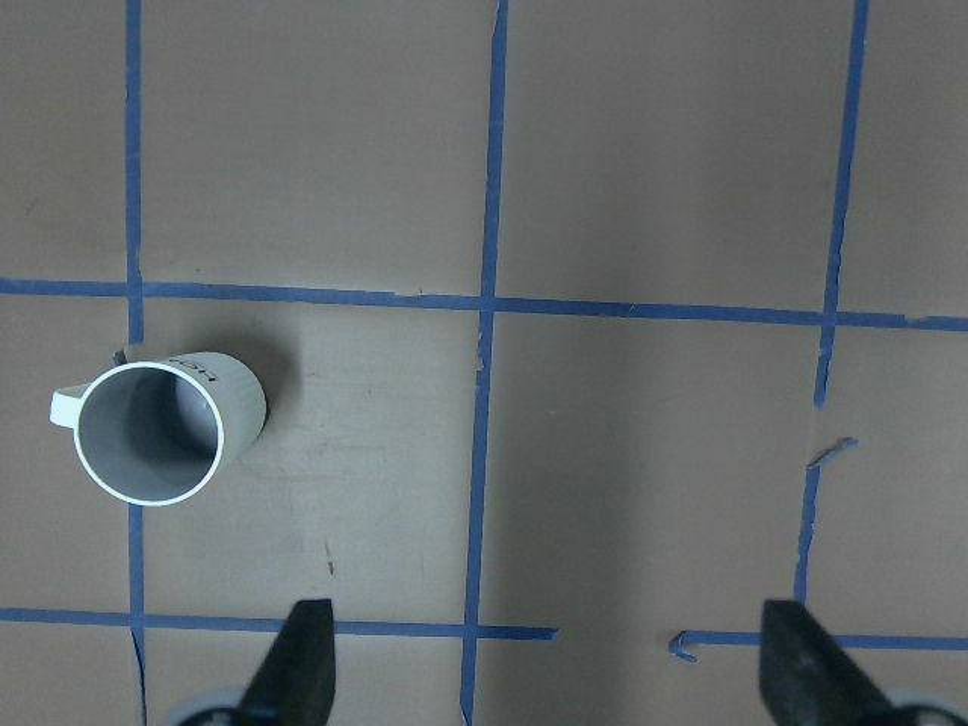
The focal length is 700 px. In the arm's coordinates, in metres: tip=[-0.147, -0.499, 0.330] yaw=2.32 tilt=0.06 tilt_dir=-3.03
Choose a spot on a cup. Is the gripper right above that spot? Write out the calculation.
Cup: at (159, 424)
Where the gripper would land: (493, 416)
Gap right in the image ≈ -0.231 m
Gap up in the image ≈ 0.002 m
Image right, in the arm's axes = (cos(yaw), sin(yaw)) = (cos(2.32), sin(2.32)) = (-0.681, 0.732)
Image up, in the arm's axes = (-sin(yaw), cos(yaw)) = (-0.732, -0.681)
Move = gap right × image right + gap up × image up = -0.231 × (-0.681, 0.732) + 0.002 × (-0.732, -0.681) = (0.156, -0.170) m
Target = tip + move = (-0.147, -0.499) + (0.156, -0.170) = (0.009, -0.669) m
Distance to move = √(0.156² + (-0.170)²) = 0.231 m
Lined up (within 0.02 m)? 0.231 ≥ 0.02, so no
